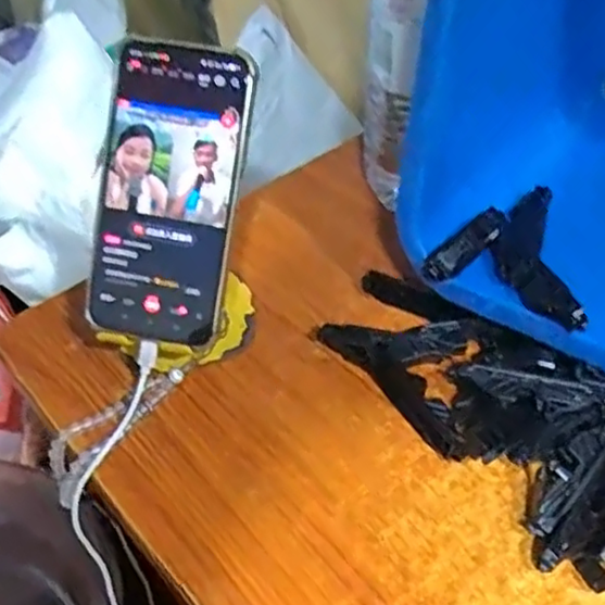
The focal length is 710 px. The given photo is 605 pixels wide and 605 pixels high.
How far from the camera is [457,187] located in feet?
1.395

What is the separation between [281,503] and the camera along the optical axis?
1.181 feet

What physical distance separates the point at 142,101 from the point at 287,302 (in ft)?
0.531

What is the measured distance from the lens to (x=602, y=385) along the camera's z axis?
1.279ft

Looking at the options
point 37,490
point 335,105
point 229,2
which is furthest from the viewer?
point 229,2

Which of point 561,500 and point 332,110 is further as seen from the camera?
point 332,110

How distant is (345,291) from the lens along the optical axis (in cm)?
48.2

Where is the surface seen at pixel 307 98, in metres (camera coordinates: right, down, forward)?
(0.007, -0.246, 0.862)

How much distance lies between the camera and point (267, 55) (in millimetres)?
810

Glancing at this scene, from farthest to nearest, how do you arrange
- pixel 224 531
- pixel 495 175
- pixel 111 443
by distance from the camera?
pixel 495 175 → pixel 111 443 → pixel 224 531

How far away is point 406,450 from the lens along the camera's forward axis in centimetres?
39.9

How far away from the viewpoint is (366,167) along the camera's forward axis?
0.573 meters

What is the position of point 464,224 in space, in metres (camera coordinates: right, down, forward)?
(0.099, -0.048, 0.437)

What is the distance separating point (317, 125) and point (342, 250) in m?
0.411

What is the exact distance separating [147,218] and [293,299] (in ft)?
0.400

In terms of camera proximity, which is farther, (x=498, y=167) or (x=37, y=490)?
(x=37, y=490)

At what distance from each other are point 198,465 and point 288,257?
0.171 meters

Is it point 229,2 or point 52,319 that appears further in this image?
point 229,2

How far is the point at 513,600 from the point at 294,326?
0.217 meters

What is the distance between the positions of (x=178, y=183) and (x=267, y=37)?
460 mm

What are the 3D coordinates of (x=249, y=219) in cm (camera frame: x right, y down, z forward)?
(-4.0, -6.2, 54.0)

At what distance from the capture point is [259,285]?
1.653 feet

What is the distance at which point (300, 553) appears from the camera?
0.336 meters
